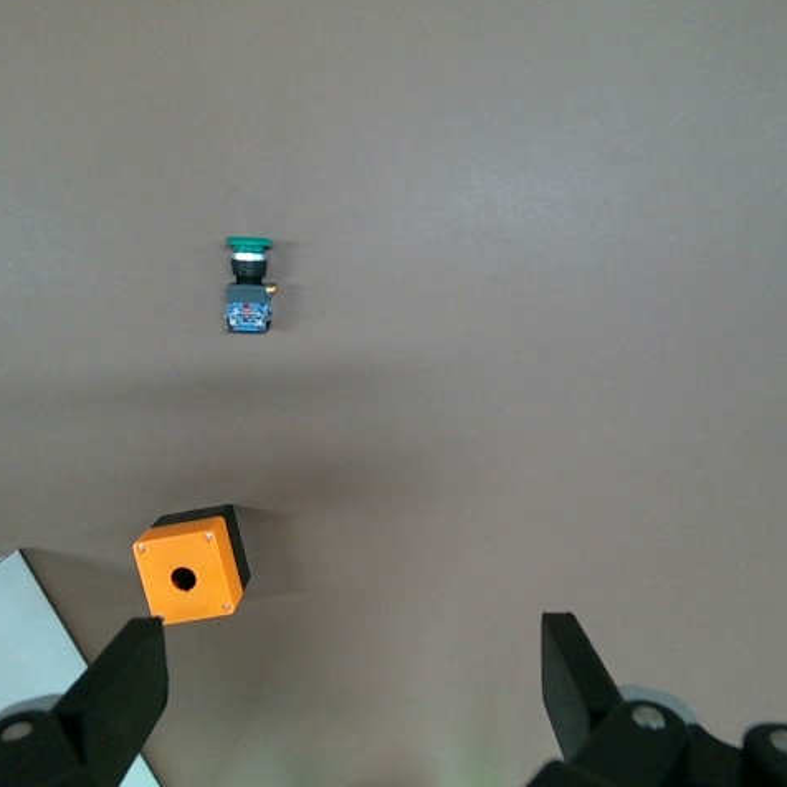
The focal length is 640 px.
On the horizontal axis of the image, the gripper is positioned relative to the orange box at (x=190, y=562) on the right.
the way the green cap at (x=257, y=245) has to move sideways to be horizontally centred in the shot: right.
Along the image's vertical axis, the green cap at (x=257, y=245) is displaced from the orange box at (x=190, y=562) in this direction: up.
